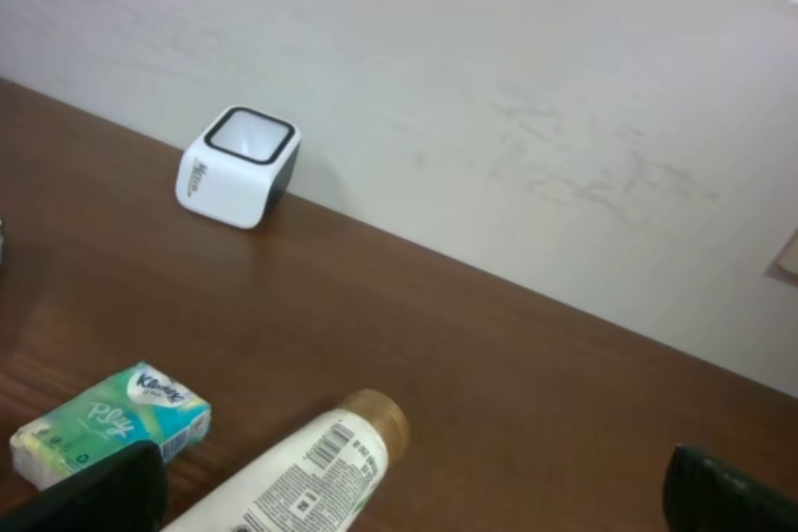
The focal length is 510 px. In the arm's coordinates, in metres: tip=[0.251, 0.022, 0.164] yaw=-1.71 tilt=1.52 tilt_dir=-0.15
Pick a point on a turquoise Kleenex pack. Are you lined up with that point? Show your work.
Turquoise Kleenex pack: at (139, 408)
Where the gripper would land if it went straight down: below the picture
Gap right in the picture ≈ -0.100 m
Gap up in the picture ≈ 0.131 m
Picture right, in the arm's axes = (cos(yaw), sin(yaw)) = (cos(-1.71), sin(-1.71)) = (-0.139, -0.990)
Picture up, in the arm's axes = (-sin(yaw), cos(yaw)) = (0.990, -0.139)
Move = gap right · picture right + gap up · picture up = -0.100 · (-0.139, -0.990) + 0.131 · (0.990, -0.139) = (0.144, 0.081) m
New position = tip + move = (0.251, 0.022) + (0.144, 0.081) = (0.395, 0.103) m
Distance to move = √(0.144² + 0.081²) = 0.165 m
Lined up (within 0.02 m)? 0.165 ≥ 0.02, so no
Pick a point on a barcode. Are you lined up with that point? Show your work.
Barcode: at (325, 450)
Where the gripper would land if it went straight down: below the picture
Gap right in the picture ≈ -0.004 m
Gap up in the picture ≈ 0.122 m
Picture right, in the arm's axes = (cos(yaw), sin(yaw)) = (cos(-1.71), sin(-1.71)) = (-0.139, -0.990)
Picture up, in the arm's axes = (-sin(yaw), cos(yaw)) = (0.990, -0.139)
Move = gap right · picture right + gap up · picture up = -0.004 · (-0.139, -0.990) + 0.122 · (0.990, -0.139) = (0.121, -0.013) m
New position = tip + move = (0.251, 0.022) + (0.121, -0.013) = (0.372, 0.009) m
Distance to move = √(0.121² + (-0.013)²) = 0.122 m
Lined up (within 0.02 m)? 0.122 ≥ 0.02, so no
